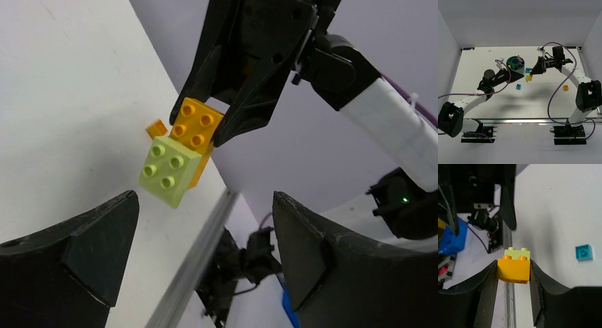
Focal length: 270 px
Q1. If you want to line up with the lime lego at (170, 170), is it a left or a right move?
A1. left

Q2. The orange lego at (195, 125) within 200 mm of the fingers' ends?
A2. yes

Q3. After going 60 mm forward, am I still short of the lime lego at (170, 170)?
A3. no

